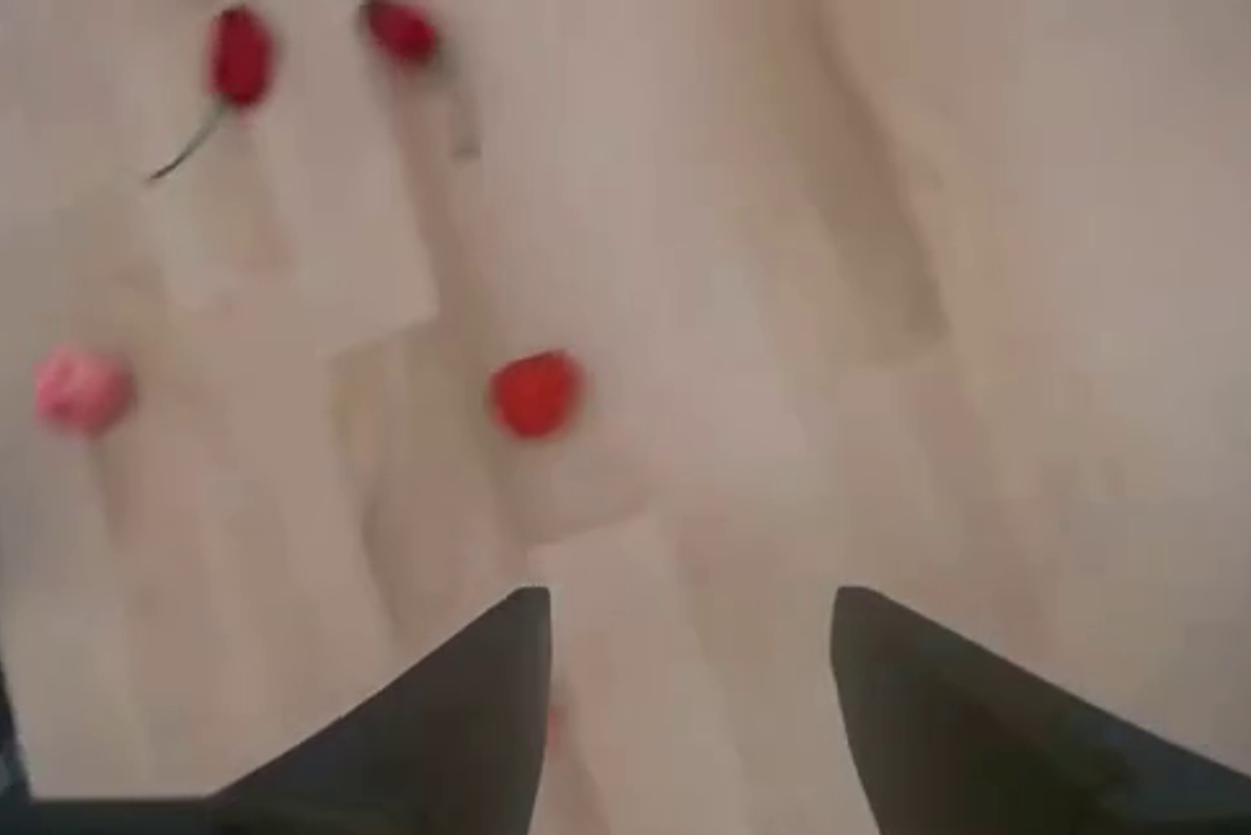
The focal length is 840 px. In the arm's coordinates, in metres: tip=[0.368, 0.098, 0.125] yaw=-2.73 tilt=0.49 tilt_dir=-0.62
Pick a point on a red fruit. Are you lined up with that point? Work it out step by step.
Red fruit: pixel (536, 383)
Going straight down, the gripper lands at: (786, 561)
Error right in the picture: about -0.069 m
Error up in the picture: about 0.051 m
Picture right, in the arm's axes = (cos(yaw), sin(yaw)) = (cos(-2.73), sin(-2.73)) = (-0.916, -0.400)
Picture up, in the arm's axes = (-sin(yaw), cos(yaw)) = (0.400, -0.916)
Move = error right * picture right + error up * picture up = -0.069 * (-0.916, -0.400) + 0.051 * (0.400, -0.916) = (0.084, -0.019) m
Target = tip + move = (0.368, 0.098) + (0.084, -0.019) = (0.452, 0.079) m
Length of the move = sqrt(0.084^2 + (-0.019)^2) = 0.086 m
Lined up (within 0.02 m)? 0.086 >= 0.02, so no
